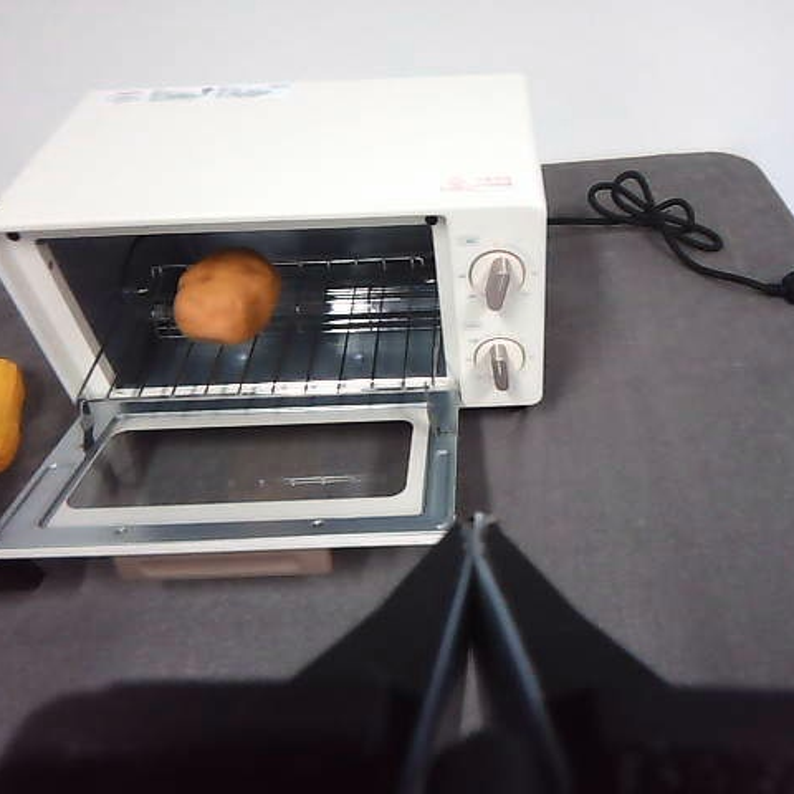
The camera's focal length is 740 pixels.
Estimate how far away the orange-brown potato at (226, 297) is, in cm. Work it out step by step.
Real size ~ 7.2 cm
Edge pixels: (220, 343), (233, 249)
Size in pixels = sqrt((233 - 220)**2 + (343 - 249)**2) = 95 px
Depth = focal length * real size / size in pixels = 740 * 7.2 / 95 = 56.1 cm
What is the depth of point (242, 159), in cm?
51.2
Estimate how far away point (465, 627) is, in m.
0.11
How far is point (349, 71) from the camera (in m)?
0.82
